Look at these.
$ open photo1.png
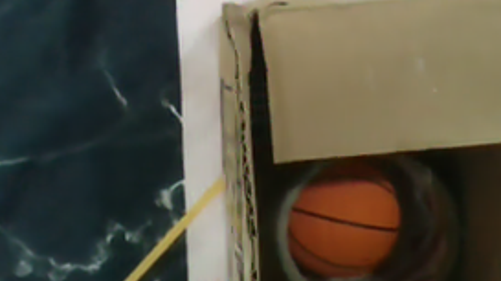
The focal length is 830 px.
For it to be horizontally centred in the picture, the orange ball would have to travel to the left.
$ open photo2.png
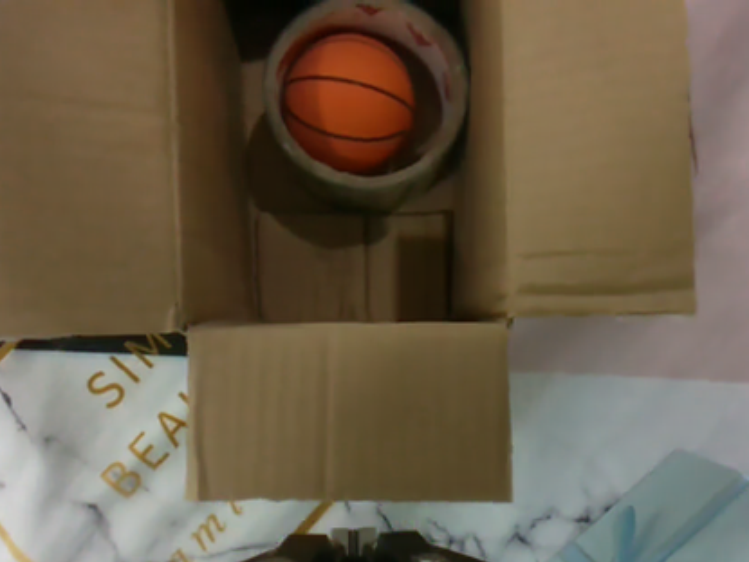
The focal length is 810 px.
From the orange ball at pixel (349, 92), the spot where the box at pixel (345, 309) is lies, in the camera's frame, 0.3 centimeters to the left, 9.1 centimeters down and 5.1 centimeters forward.
